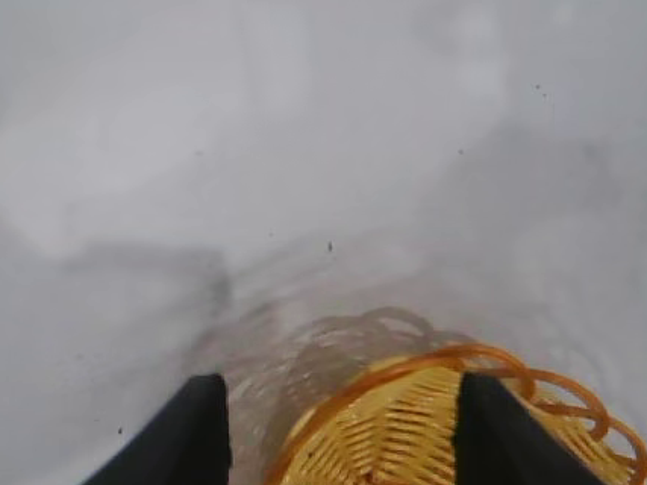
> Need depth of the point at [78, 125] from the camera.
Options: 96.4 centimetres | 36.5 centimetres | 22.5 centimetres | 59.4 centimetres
22.5 centimetres
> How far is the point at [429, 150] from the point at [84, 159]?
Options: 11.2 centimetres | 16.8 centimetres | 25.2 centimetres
11.2 centimetres
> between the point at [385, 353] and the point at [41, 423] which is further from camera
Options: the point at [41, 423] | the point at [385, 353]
the point at [385, 353]
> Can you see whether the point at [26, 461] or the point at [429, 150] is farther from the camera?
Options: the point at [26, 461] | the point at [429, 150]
the point at [429, 150]
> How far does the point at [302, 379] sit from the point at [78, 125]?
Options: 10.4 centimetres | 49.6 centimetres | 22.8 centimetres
10.4 centimetres
